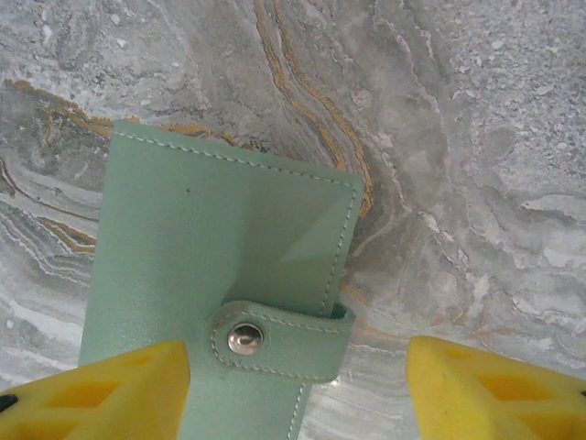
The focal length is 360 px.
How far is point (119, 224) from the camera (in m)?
0.097
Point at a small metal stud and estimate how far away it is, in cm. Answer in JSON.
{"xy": [244, 338], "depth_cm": 10.1}
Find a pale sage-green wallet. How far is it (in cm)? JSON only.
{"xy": [224, 238], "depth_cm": 10.0}
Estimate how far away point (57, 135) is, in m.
0.114
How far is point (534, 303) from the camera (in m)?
0.134
